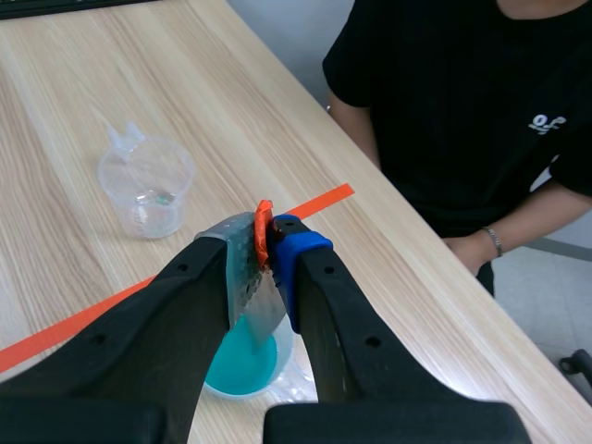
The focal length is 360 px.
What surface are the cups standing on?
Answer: A light wood-grain tabletop
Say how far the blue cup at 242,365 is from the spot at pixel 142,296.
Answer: Measured in 3D, the distance from the blue cup at 242,365 to the spot at pixel 142,296 is 30.7 cm.
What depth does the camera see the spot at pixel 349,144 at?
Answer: The estimated depth of the spot at pixel 349,144 from the camera is 57.2 cm.
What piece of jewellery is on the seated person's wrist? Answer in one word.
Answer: Bracelet
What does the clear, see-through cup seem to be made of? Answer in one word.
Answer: Plastic
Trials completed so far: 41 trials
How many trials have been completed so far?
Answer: 41 trials have been completed so far.
